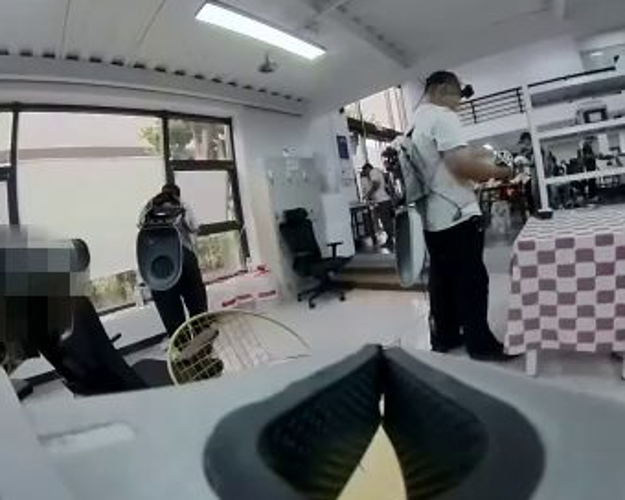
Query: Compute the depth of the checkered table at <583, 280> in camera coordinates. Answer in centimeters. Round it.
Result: about 88 cm
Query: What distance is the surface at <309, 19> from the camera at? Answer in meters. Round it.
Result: about 2.26 m
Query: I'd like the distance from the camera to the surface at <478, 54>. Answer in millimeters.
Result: about 2479 mm
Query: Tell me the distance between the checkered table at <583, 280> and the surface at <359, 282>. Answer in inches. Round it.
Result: about 116 in
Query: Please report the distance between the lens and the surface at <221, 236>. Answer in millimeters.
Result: about 4135 mm
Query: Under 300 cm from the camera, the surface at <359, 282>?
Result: no
